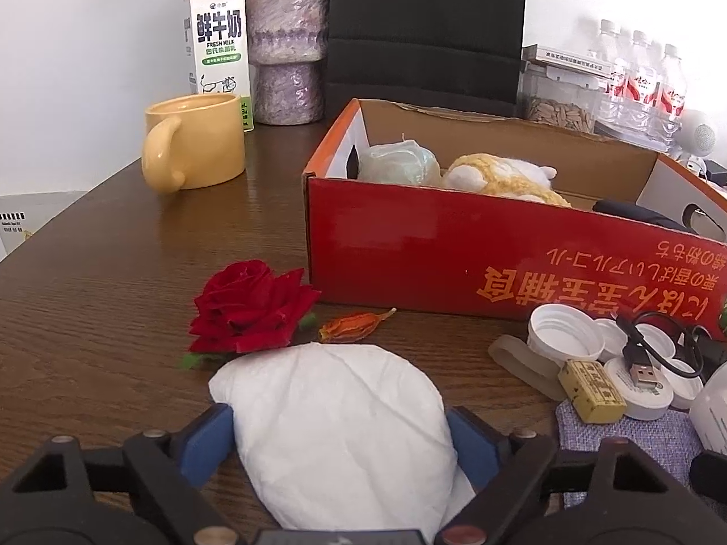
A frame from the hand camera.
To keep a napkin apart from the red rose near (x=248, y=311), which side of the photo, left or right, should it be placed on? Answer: right
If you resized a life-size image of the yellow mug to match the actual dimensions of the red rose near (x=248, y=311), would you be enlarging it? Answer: no
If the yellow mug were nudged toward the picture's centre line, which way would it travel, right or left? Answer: right
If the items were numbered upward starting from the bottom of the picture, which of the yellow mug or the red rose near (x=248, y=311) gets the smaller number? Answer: the red rose
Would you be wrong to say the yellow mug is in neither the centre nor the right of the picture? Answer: no
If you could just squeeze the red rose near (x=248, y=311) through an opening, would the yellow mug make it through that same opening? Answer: no
